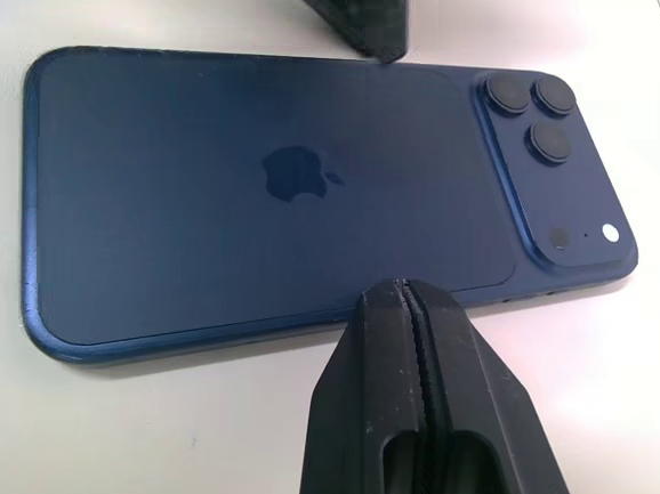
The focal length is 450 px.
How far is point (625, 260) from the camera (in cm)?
13.8
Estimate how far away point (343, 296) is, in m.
0.100
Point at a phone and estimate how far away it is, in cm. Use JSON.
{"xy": [275, 196], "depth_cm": 10.4}
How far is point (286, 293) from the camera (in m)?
0.097
